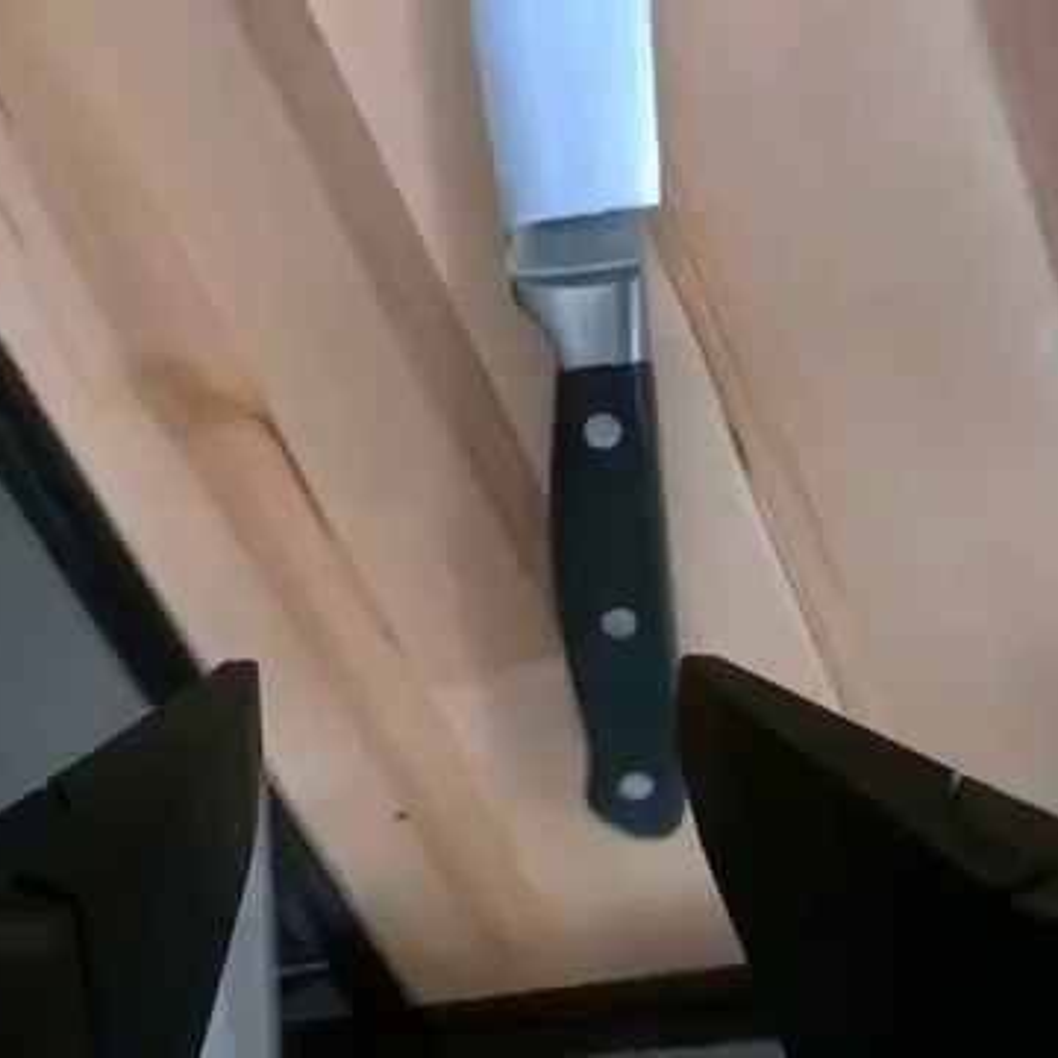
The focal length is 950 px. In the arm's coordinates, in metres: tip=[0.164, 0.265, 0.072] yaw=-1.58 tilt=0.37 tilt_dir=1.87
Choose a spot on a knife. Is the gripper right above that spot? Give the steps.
Knife: at (603, 498)
Going straight down, the gripper lands at: (596, 470)
Offset right in the image ≈ 0.001 m
Offset up in the image ≈ -0.005 m
Image right, in the arm's axes = (cos(yaw), sin(yaw)) = (cos(-1.58), sin(-1.58)) = (-0.009, -1.000)
Image up, in the arm's axes = (-sin(yaw), cos(yaw)) = (1.000, -0.009)
Move = offset right × image right + offset up × image up = 0.001 × (-0.009, -1.000) + (-0.005) × (1.000, -0.009) = (-0.005, -0.001) m
Target = tip + move = (0.164, 0.265) + (-0.005, -0.001) = (0.159, 0.264) m
Length of the move = √((-0.005)² + (-0.001)²) = 0.005 m
Lined up (within 0.02 m)? 0.005 < 0.02, so yes
